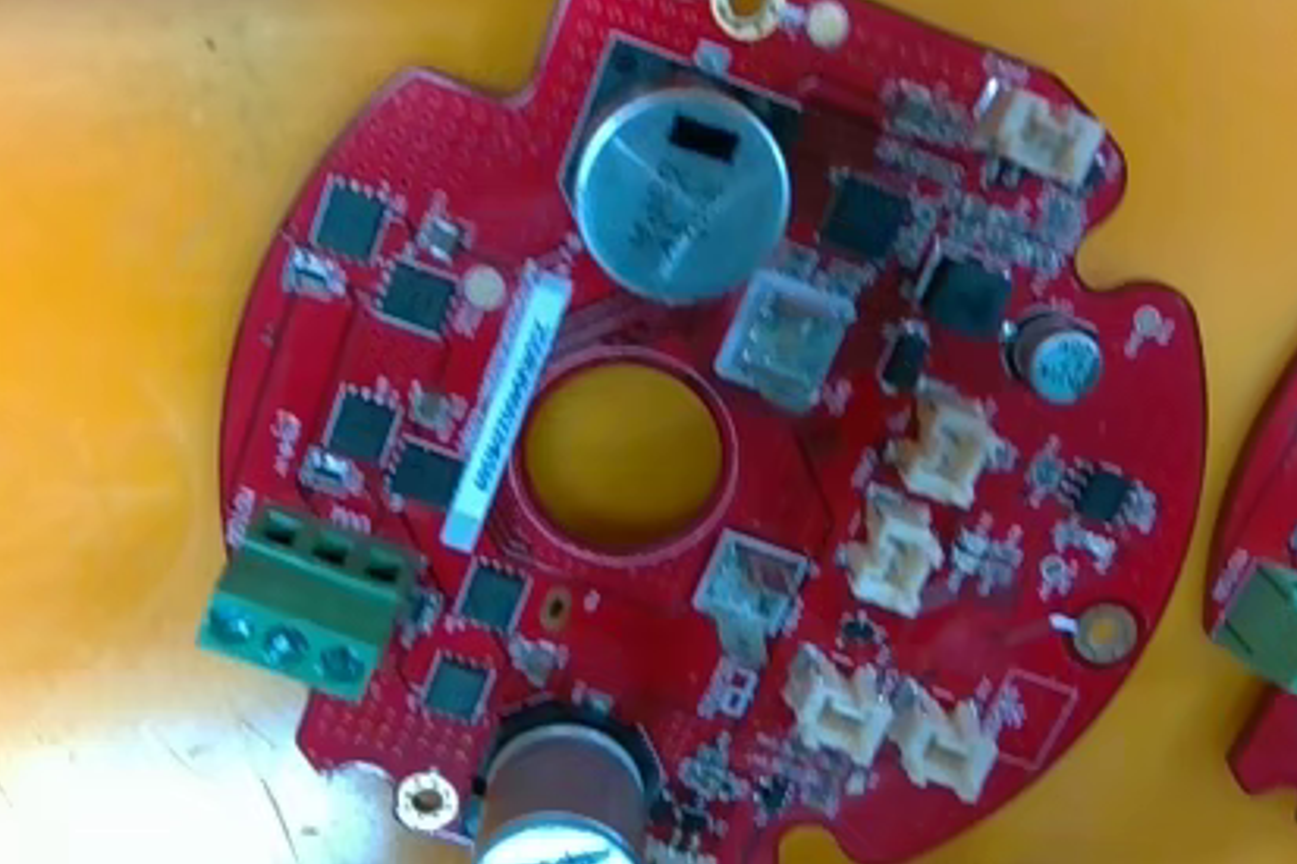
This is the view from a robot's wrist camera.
[INFO] breadth of the circuit board at (937, 504): 92mm
